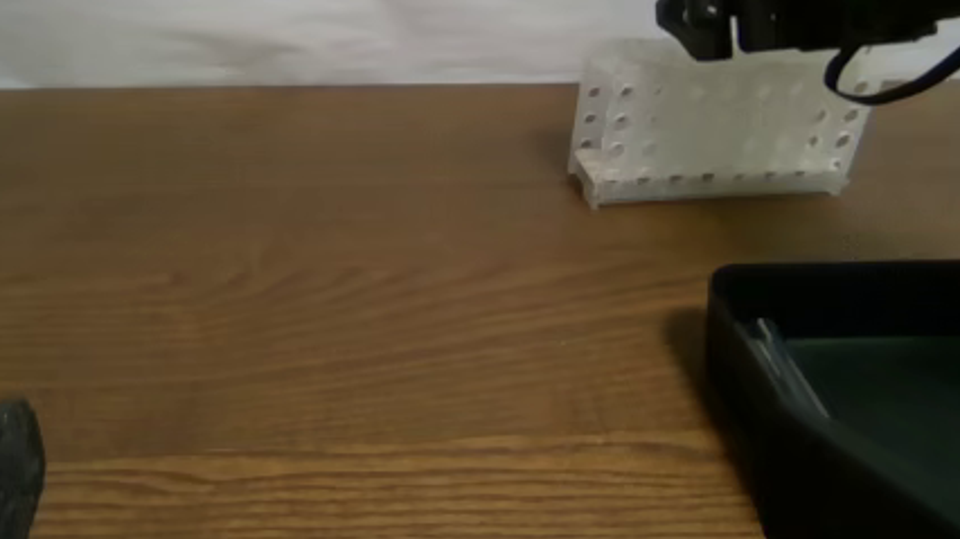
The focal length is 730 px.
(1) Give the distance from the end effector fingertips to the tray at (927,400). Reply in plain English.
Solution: It's 13.5in.
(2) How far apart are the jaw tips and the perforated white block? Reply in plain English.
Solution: That's about 16.2in.
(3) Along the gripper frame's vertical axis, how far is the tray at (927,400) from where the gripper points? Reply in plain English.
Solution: Move the gripper 6.4in down.
